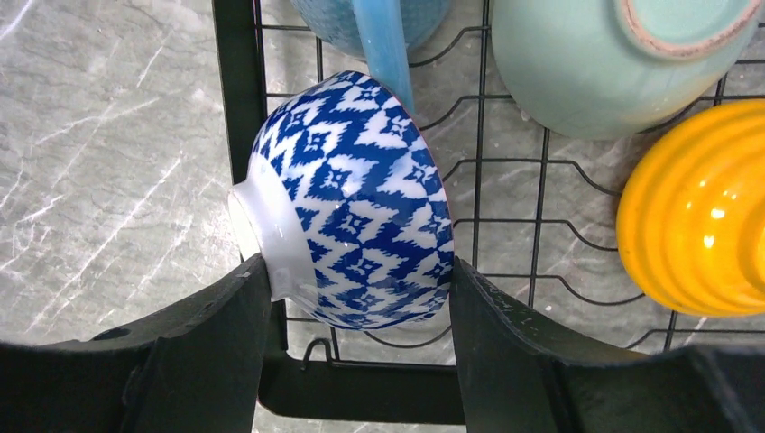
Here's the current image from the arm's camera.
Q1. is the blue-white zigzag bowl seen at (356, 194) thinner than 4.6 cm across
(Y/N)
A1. N

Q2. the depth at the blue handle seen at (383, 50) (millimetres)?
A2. 133 mm

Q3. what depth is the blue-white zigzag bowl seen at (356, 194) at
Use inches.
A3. 5 in

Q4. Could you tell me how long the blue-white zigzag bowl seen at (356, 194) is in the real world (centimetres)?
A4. 9 cm

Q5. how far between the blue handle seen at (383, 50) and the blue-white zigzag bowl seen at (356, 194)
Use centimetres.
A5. 5 cm

